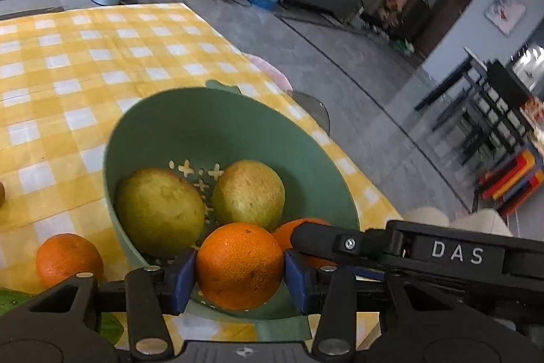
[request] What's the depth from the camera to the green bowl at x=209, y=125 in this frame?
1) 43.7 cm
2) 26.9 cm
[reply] 2
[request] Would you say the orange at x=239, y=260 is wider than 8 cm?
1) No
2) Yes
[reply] 1
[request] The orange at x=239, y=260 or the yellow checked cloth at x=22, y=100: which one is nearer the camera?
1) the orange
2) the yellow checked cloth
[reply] 1
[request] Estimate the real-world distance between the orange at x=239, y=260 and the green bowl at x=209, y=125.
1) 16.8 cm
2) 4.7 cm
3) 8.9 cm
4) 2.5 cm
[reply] 1
